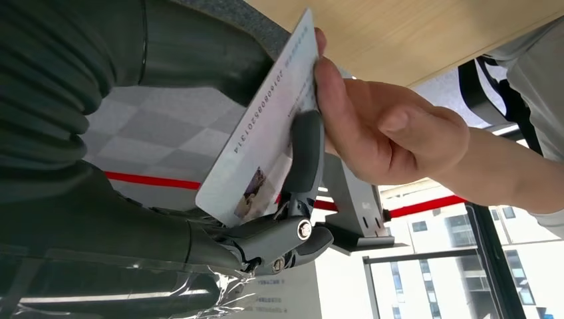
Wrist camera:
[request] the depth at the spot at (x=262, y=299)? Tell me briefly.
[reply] About 3.58 m from the camera.
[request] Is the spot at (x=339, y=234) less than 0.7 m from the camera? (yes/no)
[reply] no
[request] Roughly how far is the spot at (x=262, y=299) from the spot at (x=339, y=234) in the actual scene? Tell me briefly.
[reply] Around 2.85 m, point to point.
